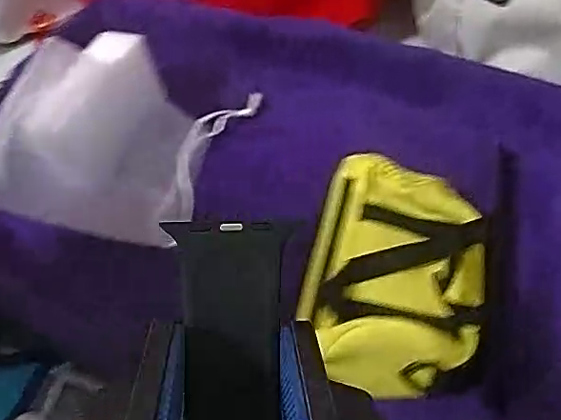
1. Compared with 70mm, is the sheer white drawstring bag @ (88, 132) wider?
Yes
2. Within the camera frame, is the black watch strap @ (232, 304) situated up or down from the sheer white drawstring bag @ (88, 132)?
Down
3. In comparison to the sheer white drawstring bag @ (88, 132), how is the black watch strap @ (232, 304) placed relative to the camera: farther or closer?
Closer
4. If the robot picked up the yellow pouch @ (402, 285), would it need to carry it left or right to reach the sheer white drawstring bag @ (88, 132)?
Left
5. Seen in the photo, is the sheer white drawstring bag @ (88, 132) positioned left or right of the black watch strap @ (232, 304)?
Left
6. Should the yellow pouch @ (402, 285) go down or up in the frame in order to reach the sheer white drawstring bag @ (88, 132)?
Up
